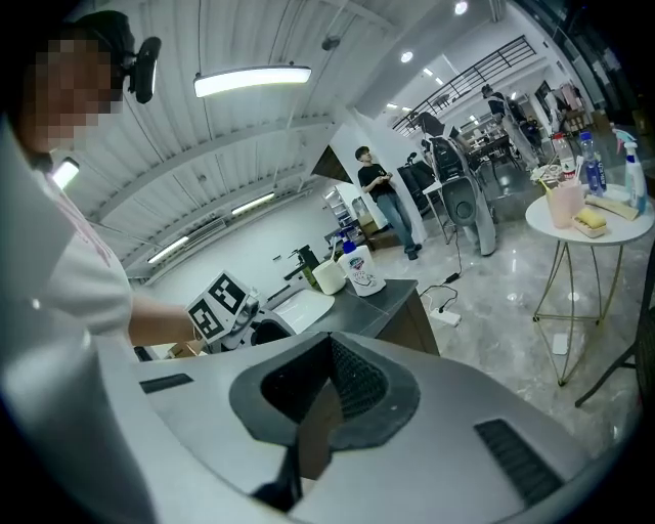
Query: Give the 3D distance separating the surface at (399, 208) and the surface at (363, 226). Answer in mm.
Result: ~1373 mm
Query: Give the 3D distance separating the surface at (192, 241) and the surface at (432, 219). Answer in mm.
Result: ~5632 mm
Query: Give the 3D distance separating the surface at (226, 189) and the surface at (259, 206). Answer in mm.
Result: ~1420 mm
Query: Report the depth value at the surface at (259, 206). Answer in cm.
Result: ~434.3 cm
